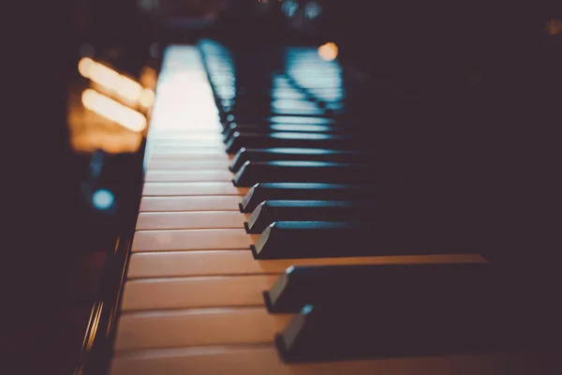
**From the image, estimate how long the black piano key at (371, 282) really is. Measure in mm. Digits only.**
89

**To pick up the black piano key at (371, 282), how wide is it across? Measure in mm. Digits only.**
13

**The length of the white piano key at (257, 267) is what? Measure in mm. Digits only.**
151

**What's the depth of the white piano key at (257, 267) in this frame? Measure in mm. Digits only.**
261

